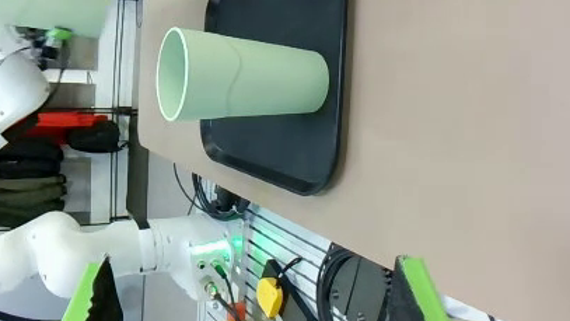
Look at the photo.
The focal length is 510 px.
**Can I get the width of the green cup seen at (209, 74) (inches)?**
I'd estimate 2.8 inches.

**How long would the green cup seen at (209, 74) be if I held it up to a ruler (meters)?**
Maybe 0.172 meters.

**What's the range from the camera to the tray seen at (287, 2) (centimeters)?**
57.8 centimeters, roughly.

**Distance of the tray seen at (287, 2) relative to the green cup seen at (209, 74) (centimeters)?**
Just about 19.1 centimeters.

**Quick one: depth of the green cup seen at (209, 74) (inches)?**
About 17.3 inches from the camera.

